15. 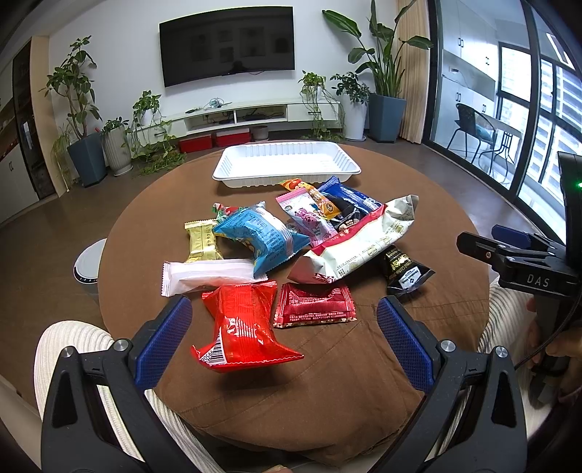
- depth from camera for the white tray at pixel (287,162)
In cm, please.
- 52.8 centimeters.
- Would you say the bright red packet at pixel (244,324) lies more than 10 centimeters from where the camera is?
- Yes.
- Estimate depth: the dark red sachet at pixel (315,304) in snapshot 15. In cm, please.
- 21.7 centimeters.
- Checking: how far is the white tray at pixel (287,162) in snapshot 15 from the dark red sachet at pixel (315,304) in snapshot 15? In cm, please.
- 39.6 centimeters.
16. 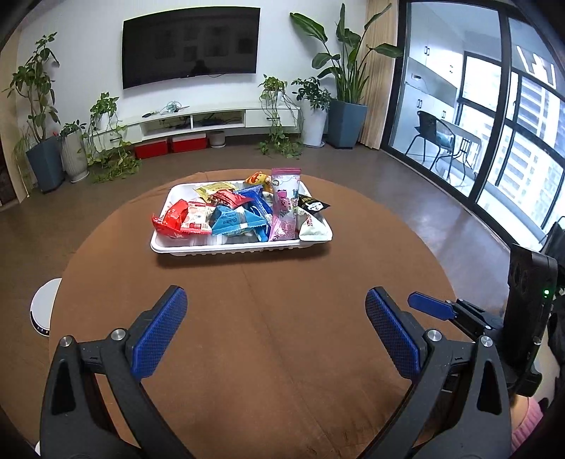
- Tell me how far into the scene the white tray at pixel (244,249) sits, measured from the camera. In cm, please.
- 40.8 centimeters.
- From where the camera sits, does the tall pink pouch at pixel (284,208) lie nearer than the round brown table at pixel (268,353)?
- No.
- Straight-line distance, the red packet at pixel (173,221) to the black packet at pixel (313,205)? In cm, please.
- 27.3 centimeters.
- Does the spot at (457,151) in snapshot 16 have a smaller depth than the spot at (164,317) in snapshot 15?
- No.
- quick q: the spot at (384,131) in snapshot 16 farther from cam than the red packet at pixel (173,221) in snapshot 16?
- Yes.
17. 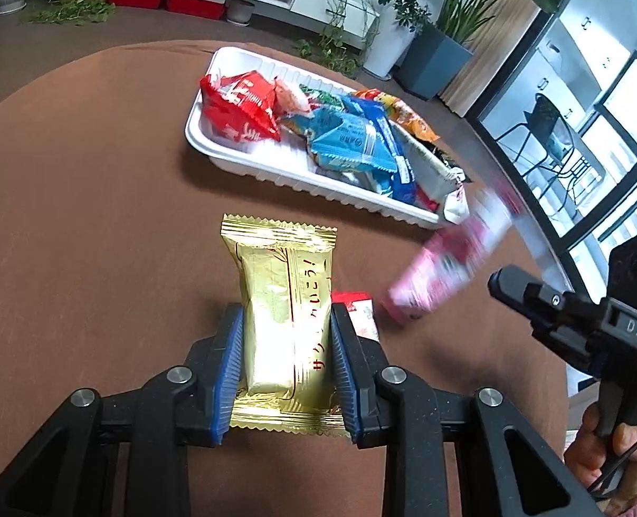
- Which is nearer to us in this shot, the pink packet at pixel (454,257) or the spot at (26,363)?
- The spot at (26,363).
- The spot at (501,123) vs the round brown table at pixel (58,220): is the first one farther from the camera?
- Yes.
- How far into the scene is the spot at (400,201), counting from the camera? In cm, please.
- 31.9 centimeters.
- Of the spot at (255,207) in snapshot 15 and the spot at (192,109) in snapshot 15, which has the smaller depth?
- The spot at (255,207) in snapshot 15.
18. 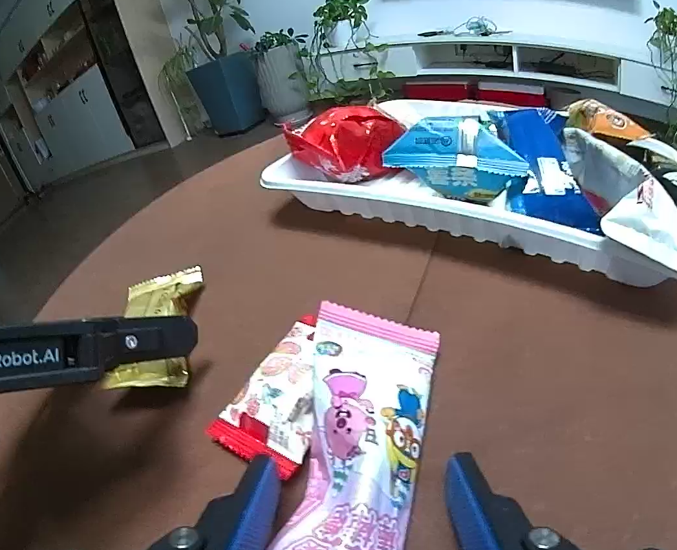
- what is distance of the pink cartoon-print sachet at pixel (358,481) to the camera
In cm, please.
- 10.7 centimeters.
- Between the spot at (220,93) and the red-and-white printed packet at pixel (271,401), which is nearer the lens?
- The red-and-white printed packet at pixel (271,401).
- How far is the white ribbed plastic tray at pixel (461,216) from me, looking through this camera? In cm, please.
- 19.8 centimeters.
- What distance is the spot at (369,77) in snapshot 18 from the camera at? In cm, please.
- 195.0 centimeters.
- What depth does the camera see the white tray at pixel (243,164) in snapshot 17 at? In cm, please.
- 23.4 centimeters.
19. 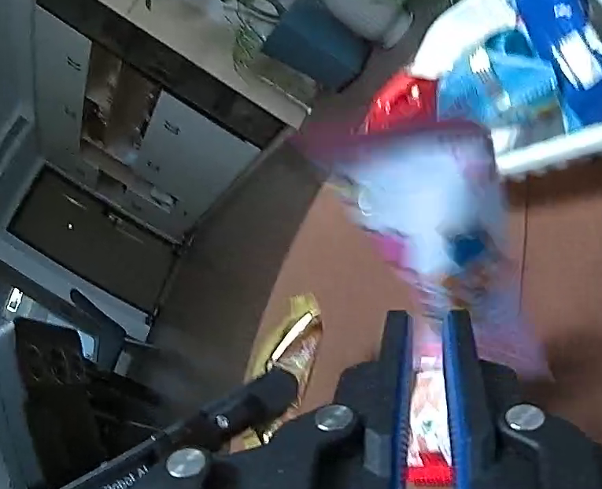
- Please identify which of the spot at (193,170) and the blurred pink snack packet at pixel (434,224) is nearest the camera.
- The blurred pink snack packet at pixel (434,224).
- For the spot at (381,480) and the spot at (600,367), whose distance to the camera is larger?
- The spot at (600,367).
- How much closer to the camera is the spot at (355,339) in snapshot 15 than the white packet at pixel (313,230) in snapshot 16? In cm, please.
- 19.4 centimeters.
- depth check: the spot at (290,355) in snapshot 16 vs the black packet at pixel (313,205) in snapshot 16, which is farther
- The black packet at pixel (313,205) in snapshot 16.
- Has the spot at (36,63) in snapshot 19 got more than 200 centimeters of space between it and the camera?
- Yes.
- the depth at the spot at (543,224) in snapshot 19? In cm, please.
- 19.7 centimeters.
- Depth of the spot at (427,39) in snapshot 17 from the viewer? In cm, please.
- 192.8 centimeters.
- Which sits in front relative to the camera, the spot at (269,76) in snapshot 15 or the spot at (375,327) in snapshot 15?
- The spot at (375,327) in snapshot 15.
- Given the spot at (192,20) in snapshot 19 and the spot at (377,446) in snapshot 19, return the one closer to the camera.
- The spot at (377,446) in snapshot 19.
